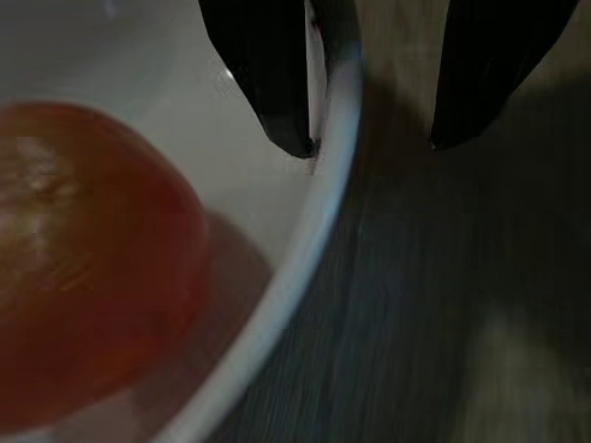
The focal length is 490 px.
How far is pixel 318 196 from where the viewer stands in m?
0.072

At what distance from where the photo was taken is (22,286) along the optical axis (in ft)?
0.256

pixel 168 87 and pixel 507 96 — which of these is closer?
pixel 507 96

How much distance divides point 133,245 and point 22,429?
39 millimetres

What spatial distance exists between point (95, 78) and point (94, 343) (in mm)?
90

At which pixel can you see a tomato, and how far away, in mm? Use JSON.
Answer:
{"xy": [54, 268], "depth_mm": 79}

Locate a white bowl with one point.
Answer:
[280,269]

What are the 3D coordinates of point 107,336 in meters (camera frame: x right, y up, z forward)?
(-0.033, -0.020, 0.088)

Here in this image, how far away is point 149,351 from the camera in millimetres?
95

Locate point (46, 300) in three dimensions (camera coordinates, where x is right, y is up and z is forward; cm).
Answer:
(-3.9, -1.2, 7.9)

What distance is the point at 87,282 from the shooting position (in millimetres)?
82

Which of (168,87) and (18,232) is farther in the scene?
(168,87)

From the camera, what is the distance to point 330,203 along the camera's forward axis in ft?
0.236

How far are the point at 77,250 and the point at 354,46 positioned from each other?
0.057m

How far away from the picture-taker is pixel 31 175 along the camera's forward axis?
0.082 meters

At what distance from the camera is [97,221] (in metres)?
0.083

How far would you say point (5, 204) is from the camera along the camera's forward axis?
0.080m

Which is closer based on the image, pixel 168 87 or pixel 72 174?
pixel 72 174
